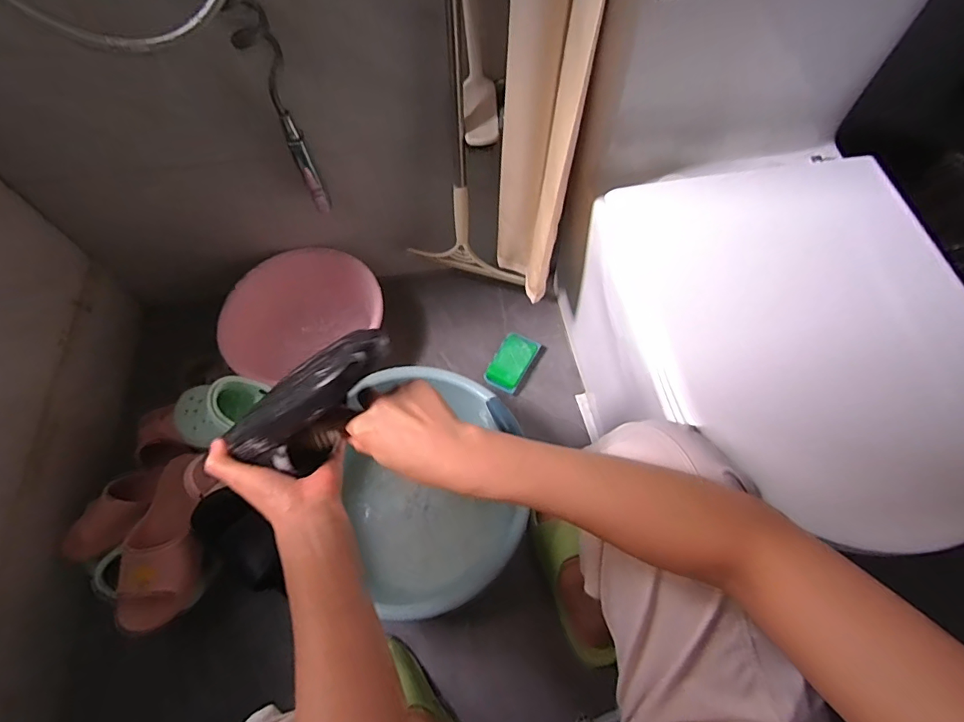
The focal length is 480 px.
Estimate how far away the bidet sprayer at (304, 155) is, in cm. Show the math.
Opposite edges: (282, 111), (325, 212)
True size ~ 17.5 cm
Size in the image = sqrt((325 - 282)**2 + (212 - 111)**2) = 110 px
Depth = focal length * true size / size in the image = 480 * 17.5 / 110 = 76.4 cm
